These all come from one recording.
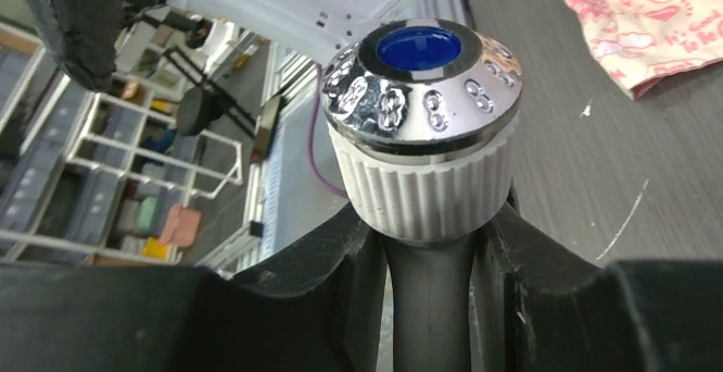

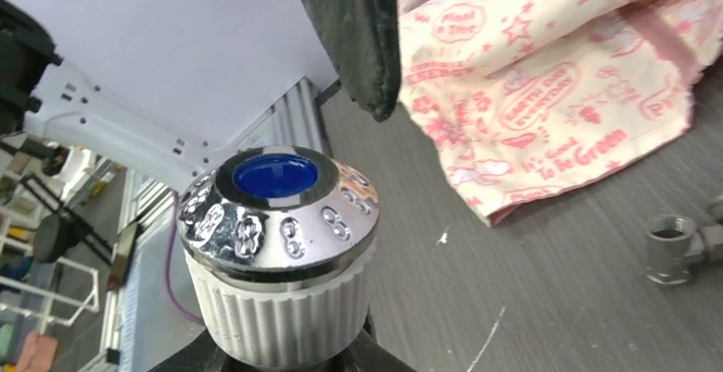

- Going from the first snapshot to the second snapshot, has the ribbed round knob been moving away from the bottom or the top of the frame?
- the top
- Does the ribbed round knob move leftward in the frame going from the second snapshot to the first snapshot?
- no
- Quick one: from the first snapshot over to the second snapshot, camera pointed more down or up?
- up
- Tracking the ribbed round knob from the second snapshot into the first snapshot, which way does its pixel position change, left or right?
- right
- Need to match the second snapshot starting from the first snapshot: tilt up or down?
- up
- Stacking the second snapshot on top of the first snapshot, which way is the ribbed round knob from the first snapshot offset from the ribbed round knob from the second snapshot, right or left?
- right
